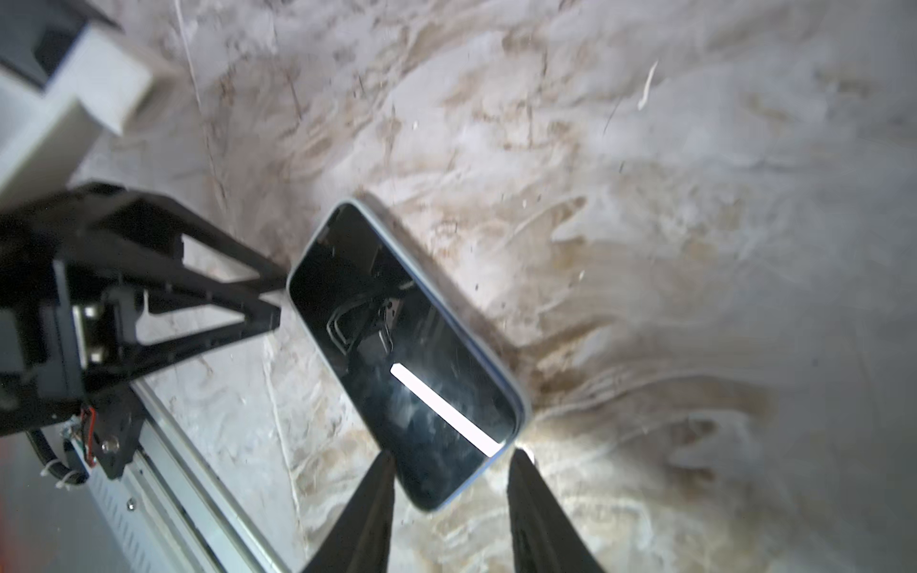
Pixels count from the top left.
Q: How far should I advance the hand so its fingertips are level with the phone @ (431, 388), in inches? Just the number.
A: 2.2
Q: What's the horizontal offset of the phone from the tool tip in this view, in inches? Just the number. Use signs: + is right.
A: -0.3
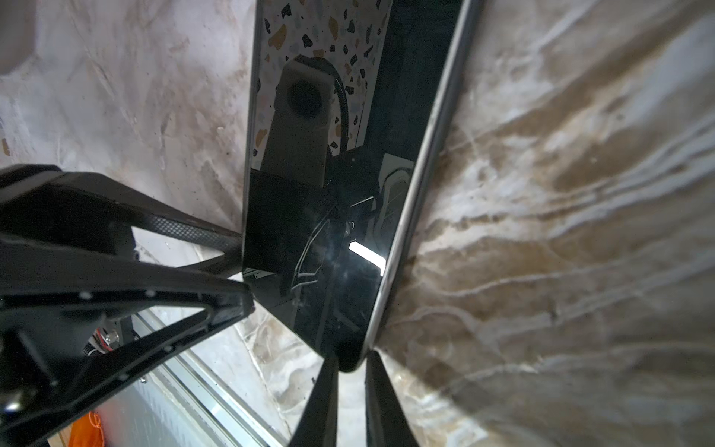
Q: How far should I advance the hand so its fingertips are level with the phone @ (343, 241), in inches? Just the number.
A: 0.7
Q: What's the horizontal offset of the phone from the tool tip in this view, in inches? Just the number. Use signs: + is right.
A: -0.1
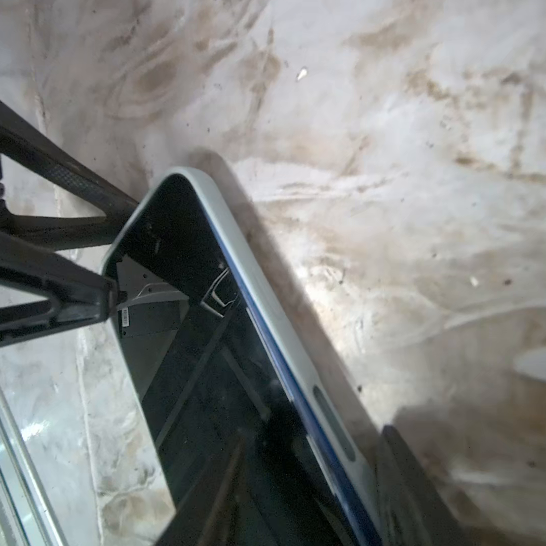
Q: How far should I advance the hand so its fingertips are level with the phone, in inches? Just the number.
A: 1.0
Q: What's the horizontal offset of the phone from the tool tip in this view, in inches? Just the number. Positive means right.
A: -1.2
